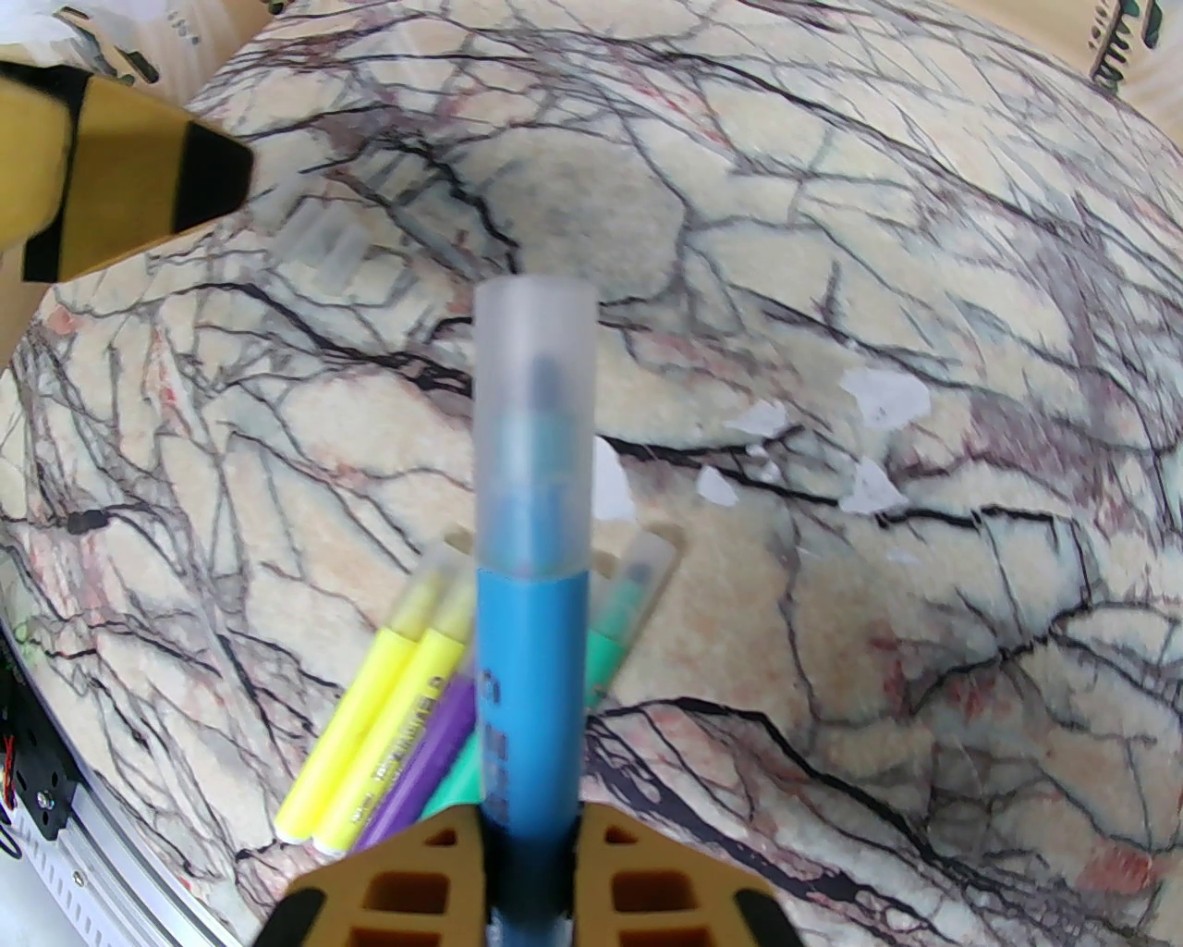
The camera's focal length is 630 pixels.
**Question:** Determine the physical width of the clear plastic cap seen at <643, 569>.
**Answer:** 1.5 cm

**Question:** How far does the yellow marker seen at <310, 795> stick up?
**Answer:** 1.6 cm

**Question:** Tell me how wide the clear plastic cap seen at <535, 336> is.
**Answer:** 1.4 cm

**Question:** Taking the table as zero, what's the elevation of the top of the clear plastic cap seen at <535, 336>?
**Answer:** 14.5 cm

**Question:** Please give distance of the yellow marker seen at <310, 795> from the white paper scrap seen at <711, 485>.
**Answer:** 17.8 cm

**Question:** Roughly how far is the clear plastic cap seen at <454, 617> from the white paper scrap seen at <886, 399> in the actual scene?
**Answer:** 17.0 cm

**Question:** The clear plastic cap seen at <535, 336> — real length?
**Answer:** 3.6 cm

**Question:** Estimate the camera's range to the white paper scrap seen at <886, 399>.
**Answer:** 19.5 cm

